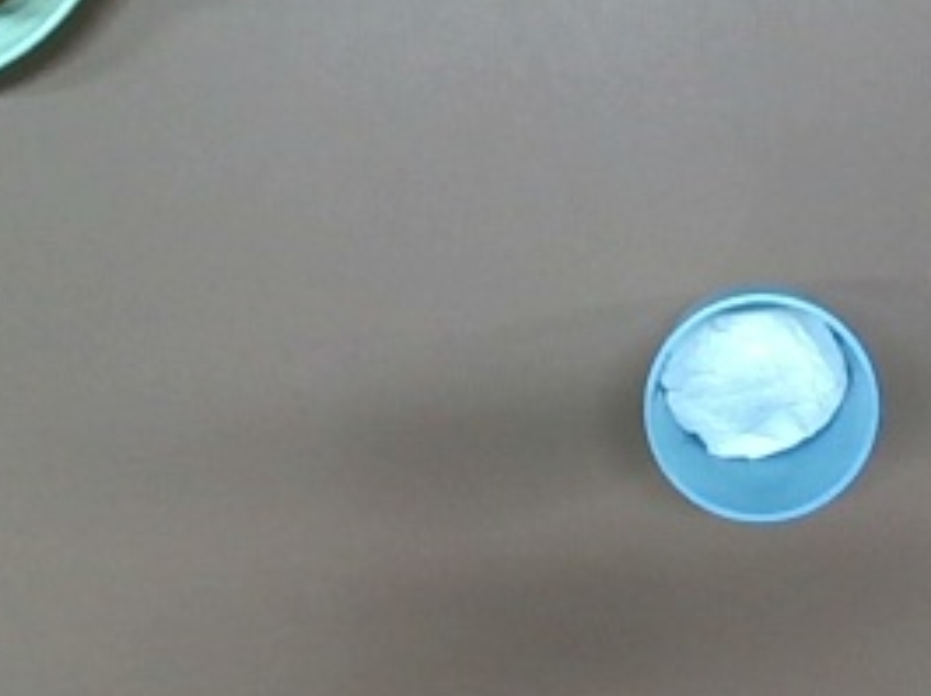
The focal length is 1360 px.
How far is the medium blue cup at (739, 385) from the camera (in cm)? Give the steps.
True size ≈ 9.2 cm
Edge pixels: (679, 325), (842, 488)
Apparent size = √((842 − 679)² + (488 − 325)²) = 231 px
Distance = focal length × true size / apparent size = 1360 × 9.2 / 231 = 54.2 cm
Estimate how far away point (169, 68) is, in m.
0.54
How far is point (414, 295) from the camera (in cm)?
55.4
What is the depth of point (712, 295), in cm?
55.2
